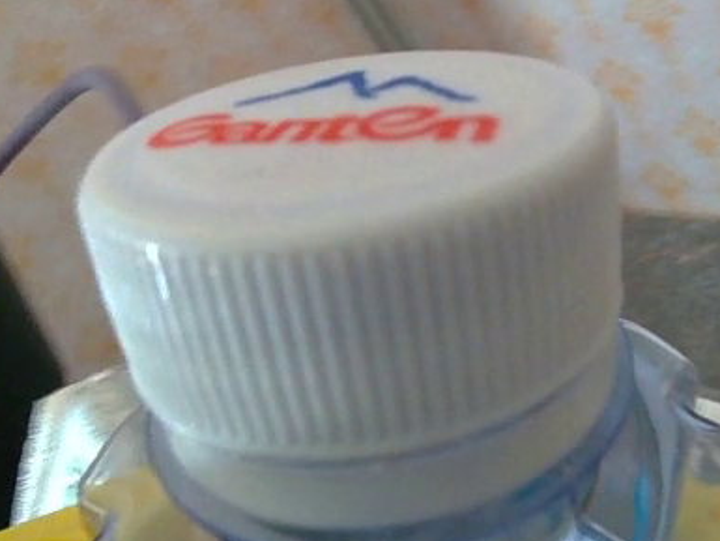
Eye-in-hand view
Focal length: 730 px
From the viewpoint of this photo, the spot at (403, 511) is 6 cm away.
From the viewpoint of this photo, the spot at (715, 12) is 54 cm away.
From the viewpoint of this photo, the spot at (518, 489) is 7 cm away.
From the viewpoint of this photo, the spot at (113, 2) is 74 cm away.
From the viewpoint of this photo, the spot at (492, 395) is 6 cm away.
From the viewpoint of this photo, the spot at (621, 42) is 63 cm away.
